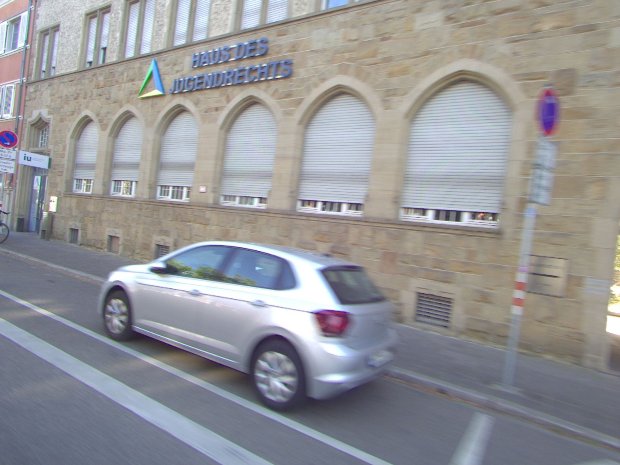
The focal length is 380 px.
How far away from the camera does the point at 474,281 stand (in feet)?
22.4

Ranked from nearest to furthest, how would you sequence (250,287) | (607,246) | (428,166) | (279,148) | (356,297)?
(356,297) < (250,287) < (607,246) < (428,166) < (279,148)

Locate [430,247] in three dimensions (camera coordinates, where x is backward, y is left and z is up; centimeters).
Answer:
(-733, -233, -27)

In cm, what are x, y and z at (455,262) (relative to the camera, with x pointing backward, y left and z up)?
(-702, -270, -53)

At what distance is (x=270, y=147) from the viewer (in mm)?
10029

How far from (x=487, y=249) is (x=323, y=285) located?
4417 mm

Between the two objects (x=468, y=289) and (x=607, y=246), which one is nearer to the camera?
(x=607, y=246)

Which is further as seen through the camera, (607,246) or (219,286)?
(607,246)

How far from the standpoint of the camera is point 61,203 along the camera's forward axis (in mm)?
15190

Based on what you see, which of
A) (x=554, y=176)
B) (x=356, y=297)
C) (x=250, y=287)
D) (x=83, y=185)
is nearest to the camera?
(x=356, y=297)

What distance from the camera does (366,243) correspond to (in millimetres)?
8014

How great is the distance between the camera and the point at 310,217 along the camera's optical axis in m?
8.81

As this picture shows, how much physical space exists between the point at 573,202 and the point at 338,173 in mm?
4588

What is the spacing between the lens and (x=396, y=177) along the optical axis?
7.79 m

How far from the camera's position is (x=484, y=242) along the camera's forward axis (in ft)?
22.3

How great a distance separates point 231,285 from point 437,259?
457 centimetres

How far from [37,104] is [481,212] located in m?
18.5

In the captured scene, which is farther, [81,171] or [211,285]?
[81,171]

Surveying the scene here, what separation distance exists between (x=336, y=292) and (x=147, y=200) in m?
10.2

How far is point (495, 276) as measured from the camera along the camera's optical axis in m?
6.65

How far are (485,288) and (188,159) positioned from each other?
8987mm

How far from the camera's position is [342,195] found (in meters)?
8.73

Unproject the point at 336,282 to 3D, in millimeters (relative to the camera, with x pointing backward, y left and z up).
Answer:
(-3713, -260, -471)
